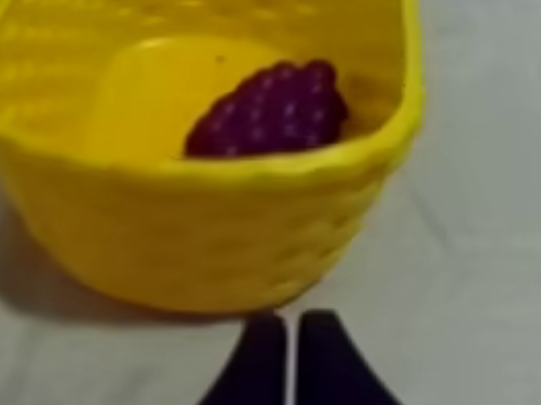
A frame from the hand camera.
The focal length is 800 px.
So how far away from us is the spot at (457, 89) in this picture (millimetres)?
478
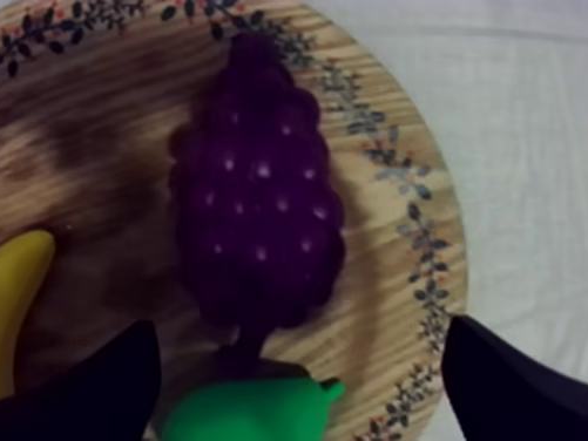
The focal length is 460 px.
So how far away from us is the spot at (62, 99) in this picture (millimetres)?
185
